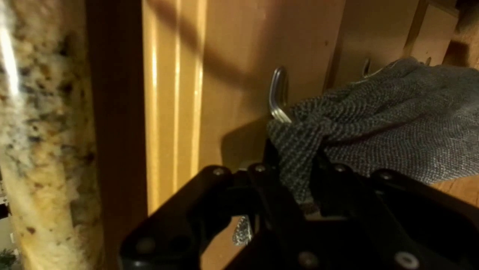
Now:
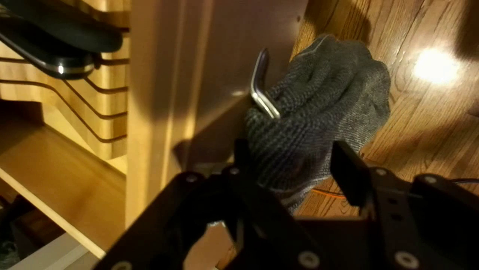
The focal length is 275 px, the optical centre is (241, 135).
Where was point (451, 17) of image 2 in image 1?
out of view
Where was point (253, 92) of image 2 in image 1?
moved
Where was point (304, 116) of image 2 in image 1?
moved
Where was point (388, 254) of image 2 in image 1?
on the gripper
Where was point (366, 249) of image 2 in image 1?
on the gripper
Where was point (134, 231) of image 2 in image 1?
on the gripper
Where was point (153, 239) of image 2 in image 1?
on the gripper
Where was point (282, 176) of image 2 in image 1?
moved
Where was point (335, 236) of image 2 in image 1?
on the gripper
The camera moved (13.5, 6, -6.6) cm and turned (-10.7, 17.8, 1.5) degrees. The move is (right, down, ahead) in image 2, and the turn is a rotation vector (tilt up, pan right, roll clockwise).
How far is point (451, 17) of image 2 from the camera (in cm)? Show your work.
In image 1: out of view, so can't triangulate
Depth by eye ≈ 70.8 cm
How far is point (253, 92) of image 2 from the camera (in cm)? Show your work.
In image 1: it moved, so can't triangulate
Depth by eye ≈ 16.8 cm
